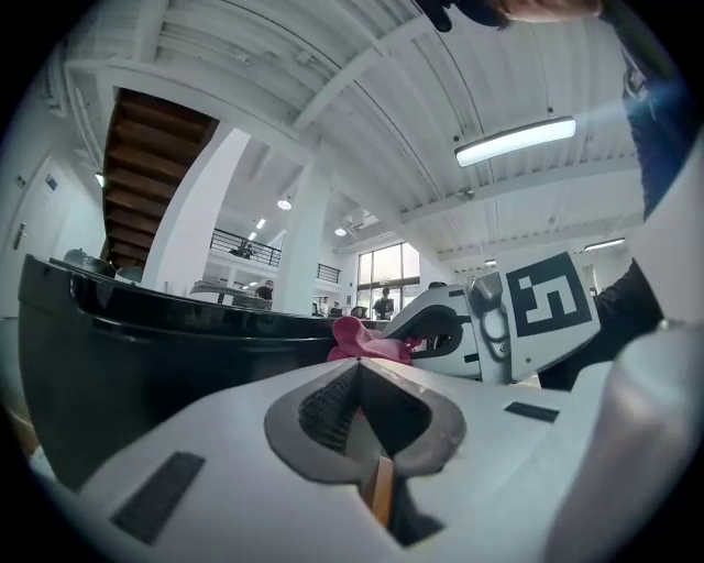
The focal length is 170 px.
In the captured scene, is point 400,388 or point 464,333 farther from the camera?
point 464,333

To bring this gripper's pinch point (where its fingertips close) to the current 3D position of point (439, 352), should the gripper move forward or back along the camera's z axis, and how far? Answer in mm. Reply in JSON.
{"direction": "forward", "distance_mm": 29}

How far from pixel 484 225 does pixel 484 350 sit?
11.275 ft

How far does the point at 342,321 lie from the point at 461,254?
4.175 metres

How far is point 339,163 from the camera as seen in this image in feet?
5.121

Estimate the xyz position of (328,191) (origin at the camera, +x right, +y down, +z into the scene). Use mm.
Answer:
(-247, -763, 1390)

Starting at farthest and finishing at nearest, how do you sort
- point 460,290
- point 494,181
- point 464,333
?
point 494,181 > point 460,290 > point 464,333

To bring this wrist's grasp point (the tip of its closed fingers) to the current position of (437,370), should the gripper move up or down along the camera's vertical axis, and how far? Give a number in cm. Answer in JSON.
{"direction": "down", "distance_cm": 3.3}

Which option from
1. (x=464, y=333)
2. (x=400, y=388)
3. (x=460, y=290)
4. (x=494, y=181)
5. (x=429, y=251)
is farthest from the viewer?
(x=429, y=251)

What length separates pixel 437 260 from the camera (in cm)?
382.3

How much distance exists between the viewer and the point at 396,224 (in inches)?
97.24

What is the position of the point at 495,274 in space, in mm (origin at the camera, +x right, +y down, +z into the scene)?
(117, -2, 115)

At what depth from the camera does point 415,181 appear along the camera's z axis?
189.7cm

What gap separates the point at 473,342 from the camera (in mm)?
127

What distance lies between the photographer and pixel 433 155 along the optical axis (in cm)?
147.9

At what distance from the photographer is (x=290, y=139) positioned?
117.8 centimetres

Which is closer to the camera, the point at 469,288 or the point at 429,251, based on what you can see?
the point at 469,288

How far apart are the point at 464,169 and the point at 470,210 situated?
2.873 ft

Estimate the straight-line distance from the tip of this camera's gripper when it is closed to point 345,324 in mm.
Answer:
58

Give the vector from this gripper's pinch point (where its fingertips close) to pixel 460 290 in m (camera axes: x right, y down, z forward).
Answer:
(0.101, -0.038, 0.046)

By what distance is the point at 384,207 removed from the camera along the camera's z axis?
216.8 centimetres

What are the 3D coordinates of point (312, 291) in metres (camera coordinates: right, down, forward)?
(-0.304, 0.110, 1.155)

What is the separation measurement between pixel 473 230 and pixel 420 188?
5.200 feet

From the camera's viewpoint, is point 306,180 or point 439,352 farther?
point 306,180

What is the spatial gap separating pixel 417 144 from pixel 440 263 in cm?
315.9

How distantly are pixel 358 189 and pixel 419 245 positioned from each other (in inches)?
72.85

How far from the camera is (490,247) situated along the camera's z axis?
10.038 feet
